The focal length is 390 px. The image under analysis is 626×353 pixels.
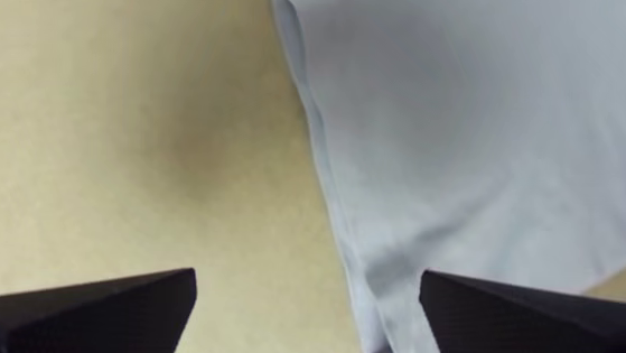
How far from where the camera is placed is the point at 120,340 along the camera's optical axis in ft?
0.21

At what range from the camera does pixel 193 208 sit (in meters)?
0.16

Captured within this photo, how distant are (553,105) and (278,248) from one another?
0.551 ft

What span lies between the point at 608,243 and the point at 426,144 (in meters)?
0.14

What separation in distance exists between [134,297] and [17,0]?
0.21 m

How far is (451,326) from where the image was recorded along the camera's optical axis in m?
0.09

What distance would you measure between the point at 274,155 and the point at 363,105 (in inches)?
1.80

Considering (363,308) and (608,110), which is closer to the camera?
(363,308)

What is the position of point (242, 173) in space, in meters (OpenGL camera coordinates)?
(-0.030, 0.001, -0.163)

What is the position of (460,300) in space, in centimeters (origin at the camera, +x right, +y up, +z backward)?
(3.6, -3.0, -8.5)

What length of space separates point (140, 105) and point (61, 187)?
54 mm

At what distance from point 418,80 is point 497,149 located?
53 mm

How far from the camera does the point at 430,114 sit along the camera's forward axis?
0.18 metres

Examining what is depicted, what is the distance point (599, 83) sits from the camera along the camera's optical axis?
194mm

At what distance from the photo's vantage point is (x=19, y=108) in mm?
154

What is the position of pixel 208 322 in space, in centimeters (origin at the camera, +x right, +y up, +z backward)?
(-4.4, -6.2, -15.3)

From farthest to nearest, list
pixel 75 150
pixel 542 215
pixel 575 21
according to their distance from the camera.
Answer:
pixel 575 21
pixel 542 215
pixel 75 150

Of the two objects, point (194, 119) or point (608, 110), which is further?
point (608, 110)

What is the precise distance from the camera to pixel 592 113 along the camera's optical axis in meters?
0.19

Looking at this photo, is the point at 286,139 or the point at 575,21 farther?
the point at 575,21

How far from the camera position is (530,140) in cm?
18.1

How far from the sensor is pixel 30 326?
41mm

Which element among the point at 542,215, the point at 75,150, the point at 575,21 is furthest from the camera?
the point at 575,21
